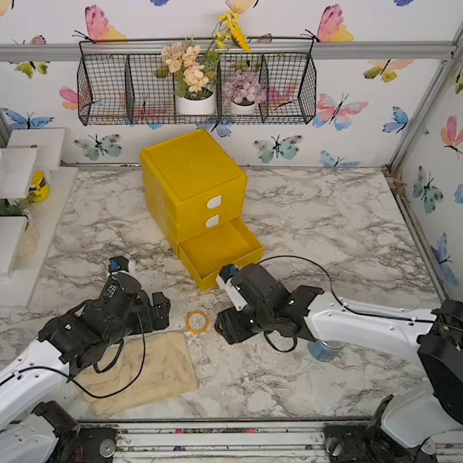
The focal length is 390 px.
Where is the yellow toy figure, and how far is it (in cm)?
(41, 190), 110.0 cm
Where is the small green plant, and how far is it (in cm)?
(17, 206), 98.4 cm
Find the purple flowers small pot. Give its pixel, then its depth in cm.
(243, 91), 89.0 cm
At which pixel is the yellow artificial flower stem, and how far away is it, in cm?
(229, 28), 83.4 cm
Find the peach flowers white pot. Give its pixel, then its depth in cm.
(192, 69), 81.9 cm
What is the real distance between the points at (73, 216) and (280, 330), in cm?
69.4
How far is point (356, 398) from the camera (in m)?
0.82
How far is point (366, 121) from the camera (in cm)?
114.7
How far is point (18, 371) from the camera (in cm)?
50.4
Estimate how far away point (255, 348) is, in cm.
88.3
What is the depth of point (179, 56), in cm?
83.0
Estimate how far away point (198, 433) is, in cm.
78.1
